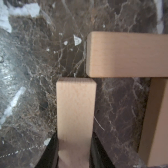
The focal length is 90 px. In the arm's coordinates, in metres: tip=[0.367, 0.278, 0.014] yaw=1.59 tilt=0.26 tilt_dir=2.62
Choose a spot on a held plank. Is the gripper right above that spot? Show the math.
Held plank: pixel (75, 108)
Where the gripper would land: (74, 137)
Error right in the picture ≈ -0.001 m
Error up in the picture ≈ 0.037 m
Picture right, in the arm's axes = (cos(yaw), sin(yaw)) = (cos(1.59), sin(1.59)) = (-0.019, 1.000)
Picture up, in the arm's axes = (-sin(yaw), cos(yaw)) = (-1.000, -0.019)
Move = error right × picture right + error up × picture up = -0.001 × (-0.019, 1.000) + 0.037 × (-1.000, -0.019) = (-0.037, -0.002) m
Goal = tip + move = (0.367, 0.278) + (-0.037, -0.002) = (0.330, 0.276) m
Distance to move = √((-0.037)² + (-0.002)²) = 0.037 m
Lined up (within 0.02 m)? 0.037 ≥ 0.02, so no
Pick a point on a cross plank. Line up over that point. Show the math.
Cross plank: pixel (144, 53)
Where the gripper would land: (74, 137)
Error right in the picture ≈ 0.048 m
Error up in the picture ≈ 0.076 m
Picture right, in the arm's axes = (cos(yaw), sin(yaw)) = (cos(1.59), sin(1.59)) = (-0.019, 1.000)
Picture up, in the arm's axes = (-sin(yaw), cos(yaw)) = (-1.000, -0.019)
Move = error right × picture right + error up × picture up = 0.048 × (-0.019, 1.000) + 0.076 × (-1.000, -0.019) = (-0.077, 0.047) m
Goal = tip + move = (0.367, 0.278) + (-0.077, 0.047) = (0.290, 0.325) m
Distance to move = √((-0.077)² + 0.047²) = 0.090 m
Lined up to begin with (within 0.02 m)? 0.090 ≥ 0.02, so no
